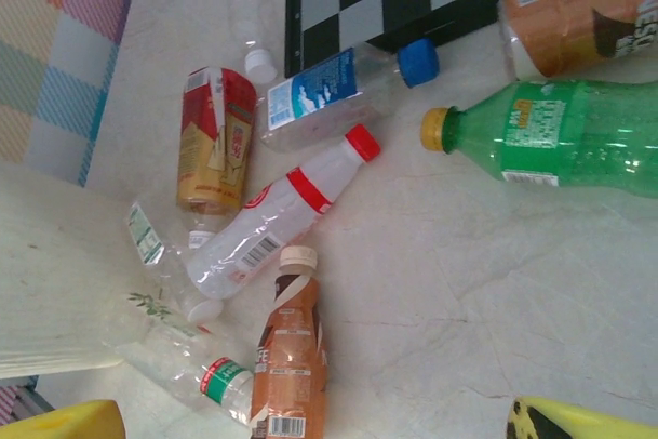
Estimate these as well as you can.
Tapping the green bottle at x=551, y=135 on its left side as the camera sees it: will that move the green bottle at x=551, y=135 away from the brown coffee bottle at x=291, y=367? yes
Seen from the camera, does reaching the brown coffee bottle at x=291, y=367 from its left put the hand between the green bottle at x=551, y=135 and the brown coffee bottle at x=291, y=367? no
